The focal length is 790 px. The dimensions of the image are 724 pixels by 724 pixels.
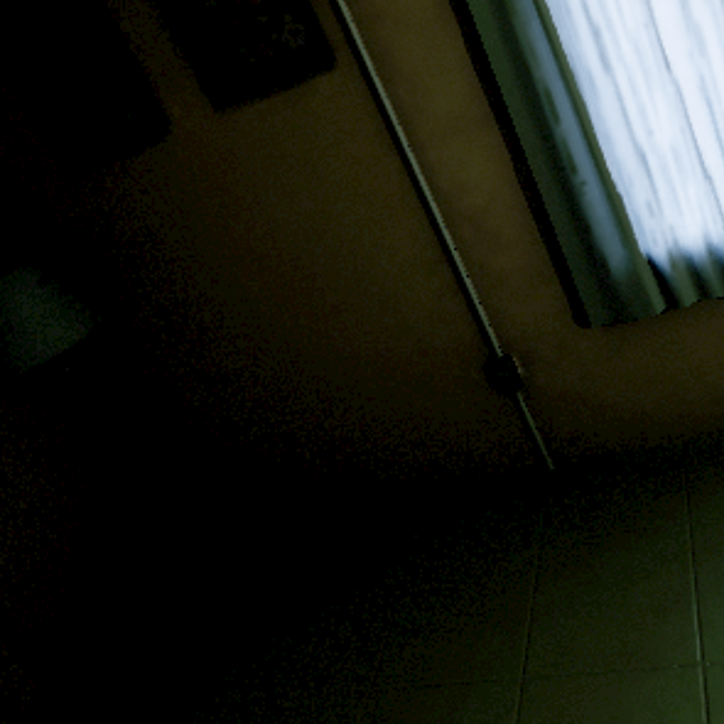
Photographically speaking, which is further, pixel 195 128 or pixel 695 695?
pixel 195 128

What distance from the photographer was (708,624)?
7.31 feet

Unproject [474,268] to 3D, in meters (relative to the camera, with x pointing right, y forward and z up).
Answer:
(0.40, 2.71, 0.34)

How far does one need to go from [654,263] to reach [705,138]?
44 centimetres

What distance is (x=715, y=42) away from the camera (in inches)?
79.3

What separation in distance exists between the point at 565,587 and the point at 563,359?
75 cm

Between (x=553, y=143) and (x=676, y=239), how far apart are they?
501 mm

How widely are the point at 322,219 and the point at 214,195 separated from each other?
418 millimetres

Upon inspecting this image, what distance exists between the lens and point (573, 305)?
2672 millimetres

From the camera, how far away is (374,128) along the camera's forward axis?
2.52 meters

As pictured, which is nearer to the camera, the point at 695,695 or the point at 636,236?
the point at 695,695

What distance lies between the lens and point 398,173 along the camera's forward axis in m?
2.59

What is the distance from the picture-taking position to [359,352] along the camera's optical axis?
3058 mm

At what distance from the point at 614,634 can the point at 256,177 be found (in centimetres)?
184

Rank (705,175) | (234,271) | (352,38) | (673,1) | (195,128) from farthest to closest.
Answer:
(234,271), (195,128), (352,38), (705,175), (673,1)

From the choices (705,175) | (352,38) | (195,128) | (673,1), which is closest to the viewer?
(673,1)

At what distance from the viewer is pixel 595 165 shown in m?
2.30

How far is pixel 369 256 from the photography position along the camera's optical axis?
9.20ft

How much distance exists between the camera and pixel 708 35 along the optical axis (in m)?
2.01

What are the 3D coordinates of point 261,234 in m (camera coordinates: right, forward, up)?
(-0.37, 2.89, 0.49)

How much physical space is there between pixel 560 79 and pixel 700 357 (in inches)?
42.8

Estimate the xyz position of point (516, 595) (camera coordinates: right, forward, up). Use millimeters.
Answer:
(503, 2645, -716)

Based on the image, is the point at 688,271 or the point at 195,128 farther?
the point at 195,128
